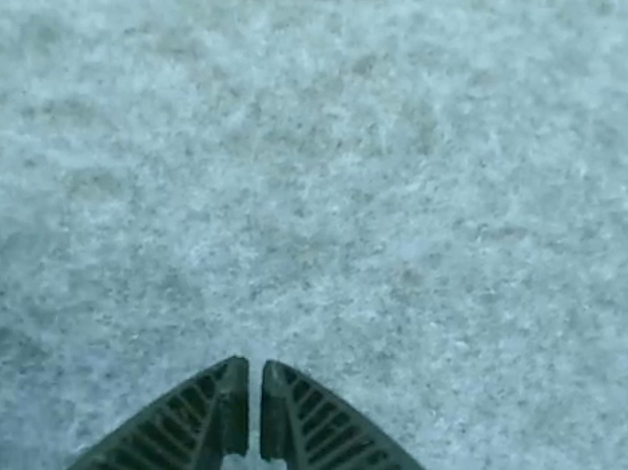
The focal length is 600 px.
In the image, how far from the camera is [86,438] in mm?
124

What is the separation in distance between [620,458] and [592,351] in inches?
1.03

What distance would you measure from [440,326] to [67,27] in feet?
0.375

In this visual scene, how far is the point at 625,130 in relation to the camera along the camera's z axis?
0.551 ft

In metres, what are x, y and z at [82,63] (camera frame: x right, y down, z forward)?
(-0.055, -0.041, 0.143)

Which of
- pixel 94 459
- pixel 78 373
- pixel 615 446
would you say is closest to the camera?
pixel 94 459

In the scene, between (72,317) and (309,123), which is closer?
(72,317)

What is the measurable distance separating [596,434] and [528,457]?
19 mm

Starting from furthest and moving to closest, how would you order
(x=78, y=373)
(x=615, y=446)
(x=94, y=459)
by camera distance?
(x=615, y=446)
(x=78, y=373)
(x=94, y=459)

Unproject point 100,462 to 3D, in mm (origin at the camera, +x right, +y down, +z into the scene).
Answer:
(-32, 34, 88)

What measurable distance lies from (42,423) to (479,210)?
113 mm

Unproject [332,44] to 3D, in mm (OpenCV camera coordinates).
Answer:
(5, -49, 157)

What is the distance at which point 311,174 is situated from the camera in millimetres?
148

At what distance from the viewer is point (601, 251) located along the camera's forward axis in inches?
6.25

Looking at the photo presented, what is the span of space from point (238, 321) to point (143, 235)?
0.096 feet

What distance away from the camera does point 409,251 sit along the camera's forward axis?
0.487ft

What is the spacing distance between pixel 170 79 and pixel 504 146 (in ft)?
0.283

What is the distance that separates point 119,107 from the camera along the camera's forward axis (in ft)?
0.466

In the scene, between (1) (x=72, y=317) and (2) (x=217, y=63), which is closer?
(1) (x=72, y=317)

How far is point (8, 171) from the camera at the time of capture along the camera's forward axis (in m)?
0.134

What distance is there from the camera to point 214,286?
0.137 meters

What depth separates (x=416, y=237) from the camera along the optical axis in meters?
0.150

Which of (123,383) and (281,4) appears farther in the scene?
(281,4)
